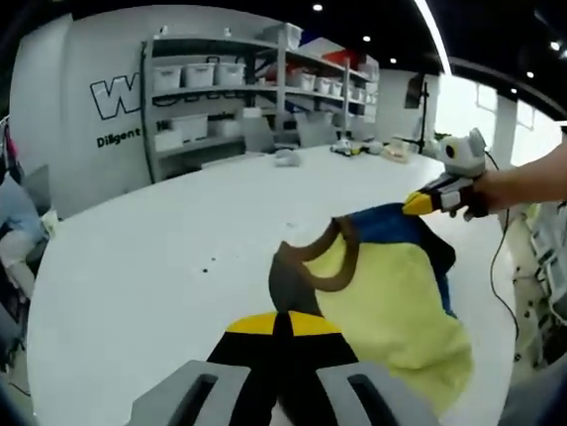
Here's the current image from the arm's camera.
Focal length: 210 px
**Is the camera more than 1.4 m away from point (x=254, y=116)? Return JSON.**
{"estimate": true}

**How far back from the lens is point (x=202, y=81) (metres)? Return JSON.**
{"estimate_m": 1.6}

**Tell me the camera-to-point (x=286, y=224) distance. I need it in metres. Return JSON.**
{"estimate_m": 0.5}

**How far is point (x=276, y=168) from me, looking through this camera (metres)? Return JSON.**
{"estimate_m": 0.9}

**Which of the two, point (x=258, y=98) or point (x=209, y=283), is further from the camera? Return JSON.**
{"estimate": "point (x=258, y=98)"}

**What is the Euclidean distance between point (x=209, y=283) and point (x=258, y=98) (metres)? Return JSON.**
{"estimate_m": 2.9}

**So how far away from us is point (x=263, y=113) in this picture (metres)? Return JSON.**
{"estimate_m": 2.4}

